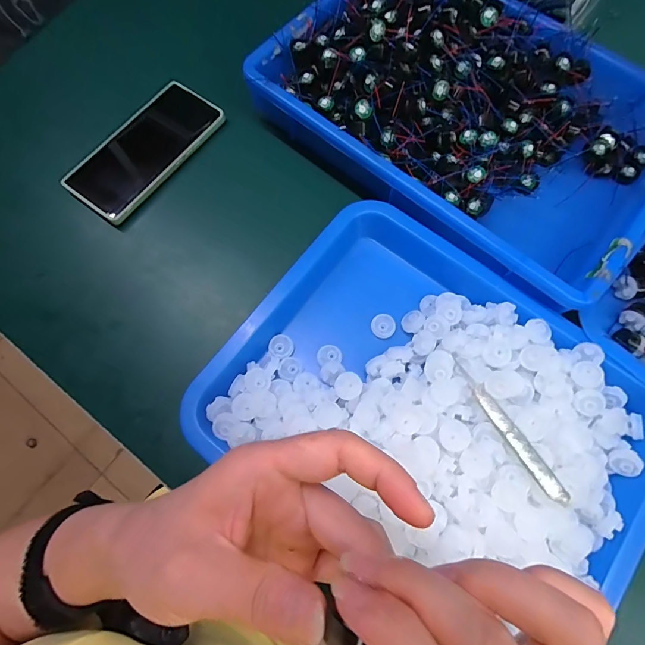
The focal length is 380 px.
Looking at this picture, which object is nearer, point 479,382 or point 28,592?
point 28,592

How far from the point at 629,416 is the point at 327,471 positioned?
0.928 ft

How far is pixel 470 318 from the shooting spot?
0.317 metres

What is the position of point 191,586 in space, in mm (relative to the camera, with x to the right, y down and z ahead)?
(-45, 91, 131)

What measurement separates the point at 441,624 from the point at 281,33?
0.437 m

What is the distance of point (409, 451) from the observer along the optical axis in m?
0.262

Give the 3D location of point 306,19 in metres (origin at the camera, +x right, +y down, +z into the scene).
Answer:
(-0.016, -0.289, 0.360)

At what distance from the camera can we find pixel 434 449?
26.0 centimetres

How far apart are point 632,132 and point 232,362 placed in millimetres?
434

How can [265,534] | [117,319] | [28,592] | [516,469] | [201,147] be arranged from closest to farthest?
[265,534] → [28,592] → [516,469] → [117,319] → [201,147]

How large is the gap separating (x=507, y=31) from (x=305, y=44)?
18.9 centimetres

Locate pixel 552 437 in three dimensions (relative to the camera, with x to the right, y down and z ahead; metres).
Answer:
(0.163, 0.082, 0.268)

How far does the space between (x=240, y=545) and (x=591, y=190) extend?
0.424 meters

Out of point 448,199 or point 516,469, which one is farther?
point 448,199

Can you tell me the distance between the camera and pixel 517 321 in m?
0.314

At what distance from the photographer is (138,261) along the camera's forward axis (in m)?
0.356

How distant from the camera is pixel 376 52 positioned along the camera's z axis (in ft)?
1.130

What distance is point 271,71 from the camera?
35.9cm

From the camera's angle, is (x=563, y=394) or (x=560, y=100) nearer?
(x=563, y=394)

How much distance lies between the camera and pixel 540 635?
108mm

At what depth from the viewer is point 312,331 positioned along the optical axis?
0.341m

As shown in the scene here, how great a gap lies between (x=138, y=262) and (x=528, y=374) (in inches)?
13.98

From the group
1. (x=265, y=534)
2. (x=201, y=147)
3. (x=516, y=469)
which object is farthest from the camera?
(x=201, y=147)
